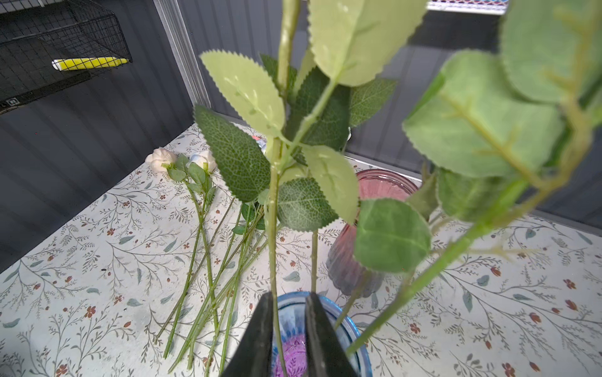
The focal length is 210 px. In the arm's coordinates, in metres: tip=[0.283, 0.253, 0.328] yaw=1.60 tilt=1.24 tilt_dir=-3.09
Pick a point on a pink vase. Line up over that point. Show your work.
Pink vase: at (381, 183)
Where the gripper would land: (296, 374)
Error right in the image ≈ 0.120 m
Error up in the image ≈ 0.166 m
Image right, in the arm's axes = (cos(yaw), sin(yaw)) = (cos(1.60), sin(1.60)) = (-0.029, 1.000)
Image up, in the arm's axes = (-sin(yaw), cos(yaw)) = (-1.000, -0.029)
Move = error right · image right + error up · image up = 0.120 · (-0.029, 1.000) + 0.166 · (-1.000, -0.029) = (-0.169, 0.115) m
New position = tip + move = (0.283, 0.253) + (-0.169, 0.115) = (0.114, 0.368) m
Distance to move = √((-0.169)² + 0.115²) = 0.204 m
Lined up before moving (within 0.02 m)? 0.204 ≥ 0.02, so no
